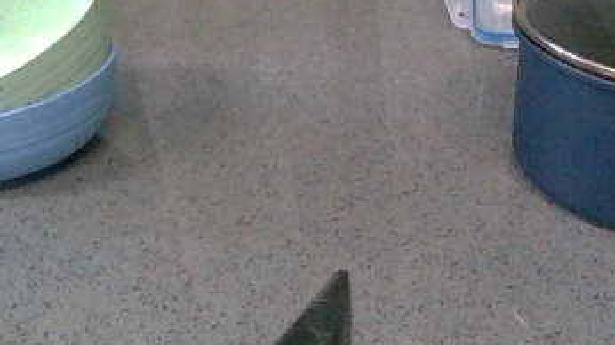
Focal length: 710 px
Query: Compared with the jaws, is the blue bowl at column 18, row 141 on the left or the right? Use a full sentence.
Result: From the hand's current position, the blue bowl at column 18, row 141 is to the left.
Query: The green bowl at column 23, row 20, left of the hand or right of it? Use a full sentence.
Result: Relative to the end effector, the green bowl at column 23, row 20 falls on the left.
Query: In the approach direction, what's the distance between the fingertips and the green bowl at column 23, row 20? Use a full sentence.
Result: For the fingertips to be even with the green bowl at column 23, row 20, the arm must advance 32.6 centimetres.
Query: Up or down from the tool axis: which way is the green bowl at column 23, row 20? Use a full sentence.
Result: In the tool frame, the vertical direction toward the green bowl at column 23, row 20 is down.
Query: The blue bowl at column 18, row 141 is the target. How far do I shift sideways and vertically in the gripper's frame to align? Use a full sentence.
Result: The in-plane displacement from the gripper axis to the blue bowl at column 18, row 141 amounts to 20.2 centimetres to the left and 10.7 centimetres down.
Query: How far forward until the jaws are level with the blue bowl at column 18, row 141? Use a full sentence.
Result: Depth-wise, along the approach, the blue bowl at column 18, row 141 lies in front of the fingers by 21.9 centimetres.
